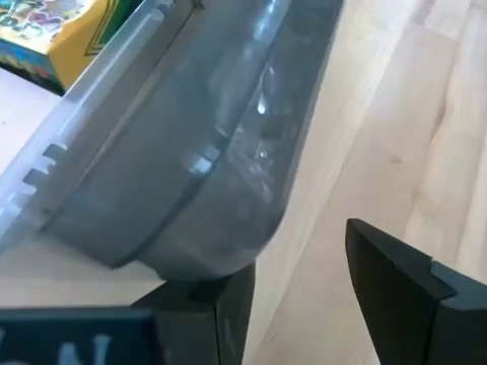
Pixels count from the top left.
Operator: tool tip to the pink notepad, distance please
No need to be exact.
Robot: ~19 centimetres
